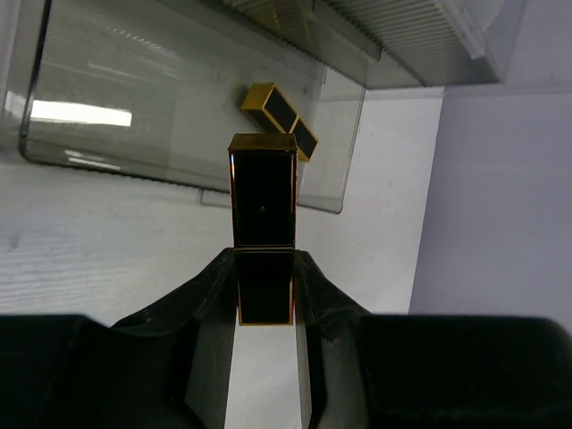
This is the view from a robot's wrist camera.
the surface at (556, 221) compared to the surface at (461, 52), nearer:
surface at (461, 52)
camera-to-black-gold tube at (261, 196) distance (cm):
12.6
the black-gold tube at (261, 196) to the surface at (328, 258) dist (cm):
29.5
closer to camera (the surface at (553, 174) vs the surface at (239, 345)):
surface at (239, 345)
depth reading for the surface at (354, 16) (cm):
16.9
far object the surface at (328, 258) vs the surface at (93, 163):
surface at (328, 258)
